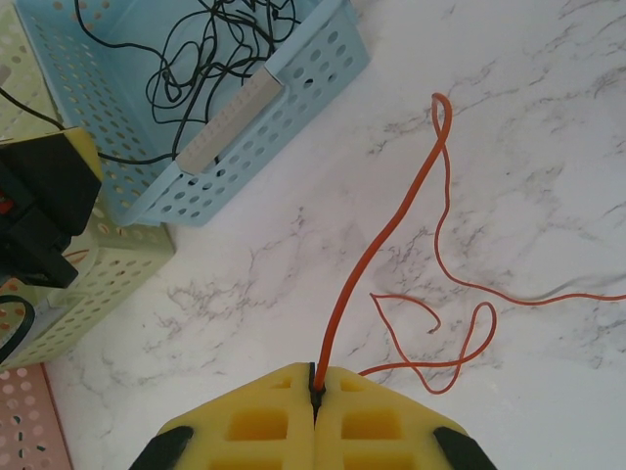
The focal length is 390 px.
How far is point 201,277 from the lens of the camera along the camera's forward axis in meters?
0.33

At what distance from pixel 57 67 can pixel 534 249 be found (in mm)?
410

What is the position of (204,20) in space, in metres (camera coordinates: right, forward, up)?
(-0.101, 0.356, 0.202)

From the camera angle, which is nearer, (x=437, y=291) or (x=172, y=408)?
(x=437, y=291)

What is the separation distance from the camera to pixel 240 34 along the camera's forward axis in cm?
33.6

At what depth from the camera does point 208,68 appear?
34.4cm

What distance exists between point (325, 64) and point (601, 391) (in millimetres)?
240

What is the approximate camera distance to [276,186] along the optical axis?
30.4 centimetres

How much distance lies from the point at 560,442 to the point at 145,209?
279 mm

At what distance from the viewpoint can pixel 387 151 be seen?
0.27 metres

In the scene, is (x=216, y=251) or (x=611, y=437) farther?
(x=216, y=251)

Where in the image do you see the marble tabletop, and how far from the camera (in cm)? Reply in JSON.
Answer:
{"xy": [547, 117], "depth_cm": 22.8}

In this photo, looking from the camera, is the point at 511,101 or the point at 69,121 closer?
the point at 511,101

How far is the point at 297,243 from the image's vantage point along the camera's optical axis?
0.950 feet

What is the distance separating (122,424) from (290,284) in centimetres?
21.1

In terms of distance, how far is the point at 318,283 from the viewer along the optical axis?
278mm

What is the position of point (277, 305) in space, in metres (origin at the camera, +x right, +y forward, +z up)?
(-0.027, 0.290, -0.050)

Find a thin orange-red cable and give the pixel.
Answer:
(377, 245)

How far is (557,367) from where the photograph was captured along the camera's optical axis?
210 millimetres
